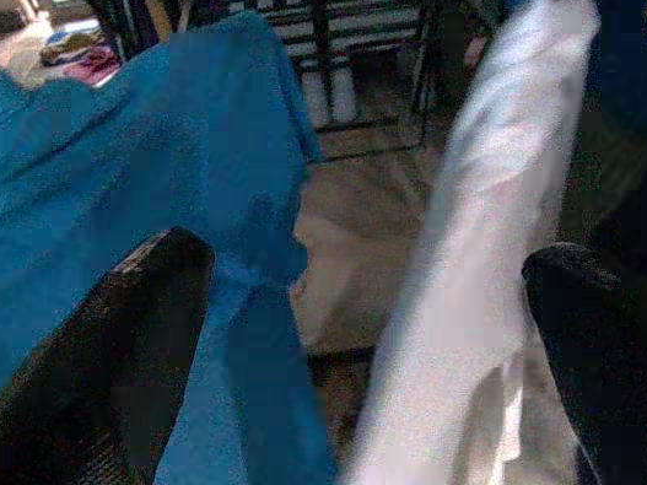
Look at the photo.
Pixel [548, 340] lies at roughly 9.7 cm from the camera.
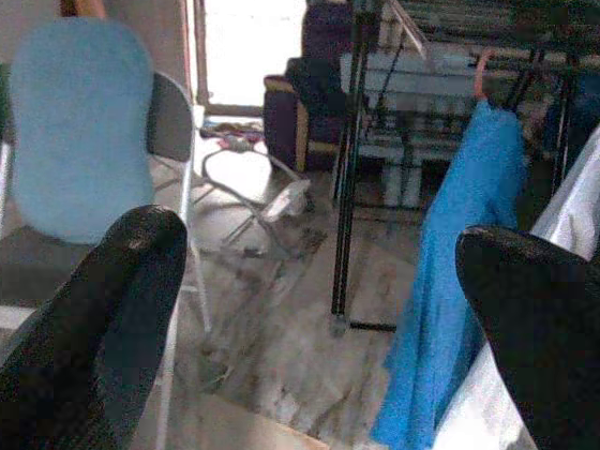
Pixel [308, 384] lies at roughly 108.4 cm from the camera.
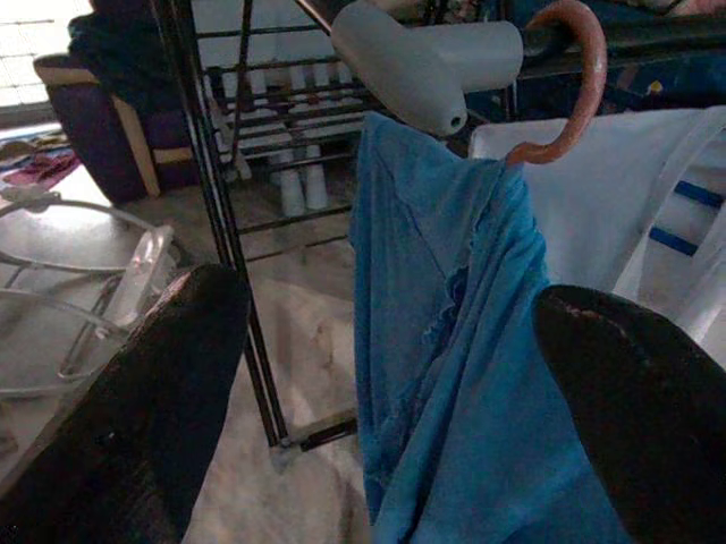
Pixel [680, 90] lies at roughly 70.5 cm from the camera.
